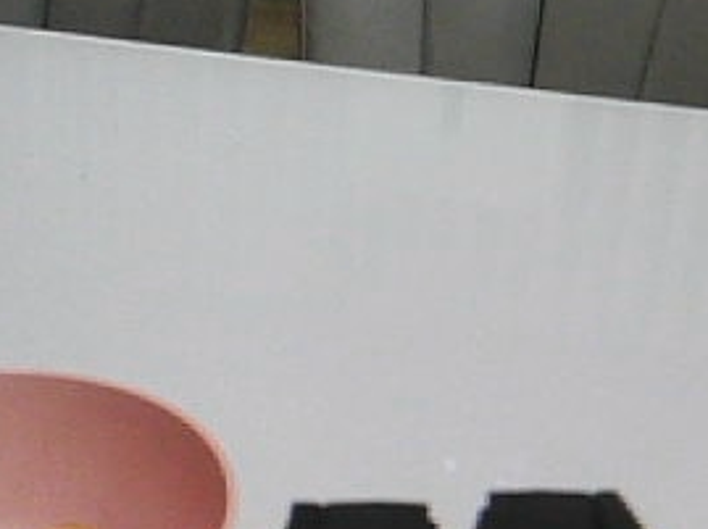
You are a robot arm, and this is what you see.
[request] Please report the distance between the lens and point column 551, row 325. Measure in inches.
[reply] 23.8 inches
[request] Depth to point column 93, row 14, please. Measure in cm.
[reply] 145.7 centimetres
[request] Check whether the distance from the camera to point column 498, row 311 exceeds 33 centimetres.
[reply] yes
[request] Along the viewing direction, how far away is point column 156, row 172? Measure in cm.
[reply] 73.1 centimetres
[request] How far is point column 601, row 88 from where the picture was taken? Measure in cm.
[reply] 136.6 centimetres
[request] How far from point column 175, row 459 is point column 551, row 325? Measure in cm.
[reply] 25.0 centimetres
